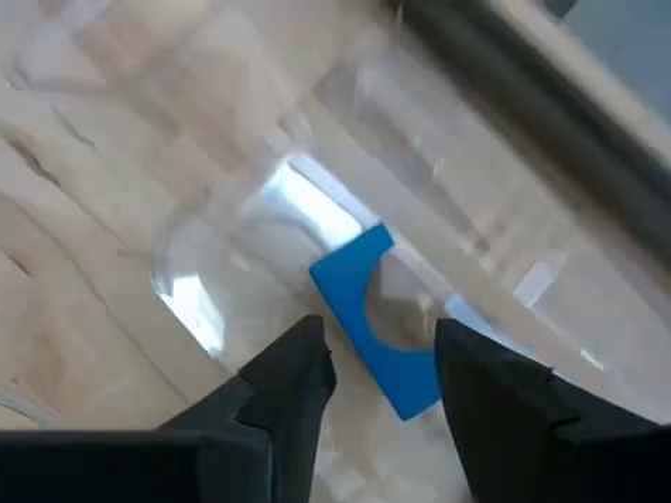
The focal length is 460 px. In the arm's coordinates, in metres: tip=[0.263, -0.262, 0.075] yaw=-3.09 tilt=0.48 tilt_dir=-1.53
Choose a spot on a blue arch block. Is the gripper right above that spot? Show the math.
Blue arch block: at (360, 305)
Where the gripper would land: (369, 328)
Gap right in the picture ≈ -0.003 m
Gap up in the picture ≈ 0.008 m
Picture right, in the arm's axes = (cos(yaw), sin(yaw)) = (cos(-3.09), sin(-3.09)) = (-0.999, -0.052)
Picture up, in the arm's axes = (-sin(yaw), cos(yaw)) = (0.052, -0.999)
Move = gap right × picture right + gap up × picture up = -0.003 × (-0.999, -0.052) + 0.008 × (0.052, -0.999) = (0.003, -0.008) m
Target = tip + move = (0.263, -0.262) + (0.003, -0.008) = (0.266, -0.270) m
Length of the move = √(0.003² + (-0.008)²) = 0.009 m
Lined up (within 0.02 m)? 0.009 < 0.02, so yes
